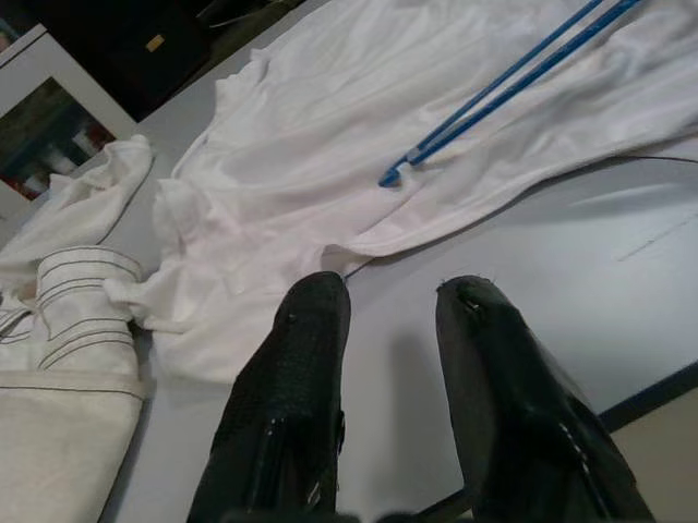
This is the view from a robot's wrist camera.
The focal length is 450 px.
How far does the camera sit from the surface at (325, 313)? (in cm) Number only.
Answer:
7.8
Report the depth value at the surface at (119, 482). (in cm) Number only.
Answer:
19.8
What's the camera's distance to the surface at (15, 136)? (in cm) Number only.
Answer:
103.2
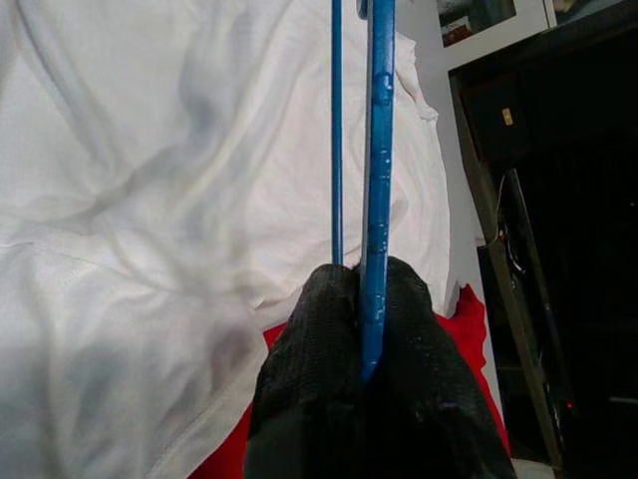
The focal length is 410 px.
How far does the camera sit from the surface at (20, 237)? (in cm) Number only.
Answer:
13.4
Report the depth value at the surface at (437, 242). (in cm) Number only.
Answer:
50.8
What's the camera's distance to the surface at (168, 237)? (in cm) Number only.
Answer:
18.0
